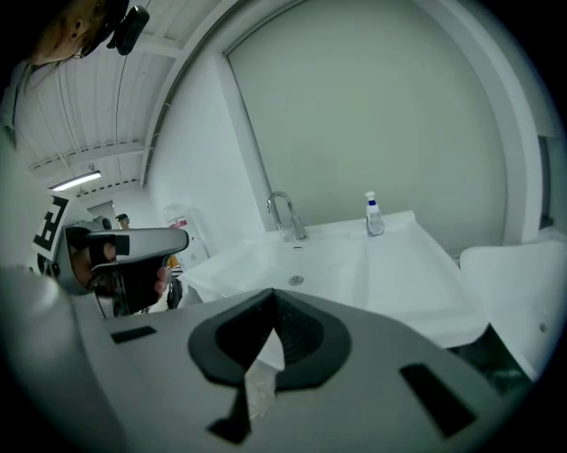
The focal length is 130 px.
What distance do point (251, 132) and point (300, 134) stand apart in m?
0.386

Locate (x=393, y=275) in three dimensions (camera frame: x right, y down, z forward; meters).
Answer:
(0.284, 0.122, 0.259)

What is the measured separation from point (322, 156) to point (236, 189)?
592mm

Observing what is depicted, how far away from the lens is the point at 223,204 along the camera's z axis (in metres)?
1.013

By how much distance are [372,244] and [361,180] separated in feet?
1.238

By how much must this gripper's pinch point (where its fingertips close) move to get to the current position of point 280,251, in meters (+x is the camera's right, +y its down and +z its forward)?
(0.014, 0.077, 0.571)

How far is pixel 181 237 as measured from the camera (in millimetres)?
121

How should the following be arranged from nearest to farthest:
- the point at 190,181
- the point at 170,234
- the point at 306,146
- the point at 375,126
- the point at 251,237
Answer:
the point at 170,234 < the point at 375,126 < the point at 306,146 < the point at 251,237 < the point at 190,181

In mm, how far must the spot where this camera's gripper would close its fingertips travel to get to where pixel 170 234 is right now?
114

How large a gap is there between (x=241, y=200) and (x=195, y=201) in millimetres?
732

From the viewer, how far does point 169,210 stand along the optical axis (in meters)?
1.254

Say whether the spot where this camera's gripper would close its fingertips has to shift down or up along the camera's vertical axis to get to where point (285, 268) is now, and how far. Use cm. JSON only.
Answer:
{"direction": "down", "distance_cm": 16.3}

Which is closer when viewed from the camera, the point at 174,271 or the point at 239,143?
the point at 239,143

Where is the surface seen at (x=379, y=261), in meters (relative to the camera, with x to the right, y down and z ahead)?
(0.295, 0.103, 0.332)

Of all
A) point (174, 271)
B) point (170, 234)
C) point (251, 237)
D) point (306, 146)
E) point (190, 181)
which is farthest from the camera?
point (174, 271)

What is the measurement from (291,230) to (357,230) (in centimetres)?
31.7

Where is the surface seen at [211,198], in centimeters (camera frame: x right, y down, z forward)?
(-59.3, -24.5, 108.6)

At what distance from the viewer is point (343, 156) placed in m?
0.624

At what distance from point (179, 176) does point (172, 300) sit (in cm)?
140.2

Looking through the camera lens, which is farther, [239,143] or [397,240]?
[239,143]

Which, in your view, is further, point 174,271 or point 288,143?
point 174,271

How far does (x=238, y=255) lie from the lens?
725 millimetres

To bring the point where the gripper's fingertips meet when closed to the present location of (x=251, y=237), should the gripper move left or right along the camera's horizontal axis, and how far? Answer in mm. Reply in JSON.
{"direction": "left", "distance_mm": 188}

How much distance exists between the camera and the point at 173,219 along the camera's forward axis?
4.127 feet

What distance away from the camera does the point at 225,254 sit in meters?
0.775

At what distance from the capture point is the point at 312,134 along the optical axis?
2.165 ft

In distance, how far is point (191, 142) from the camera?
1015mm
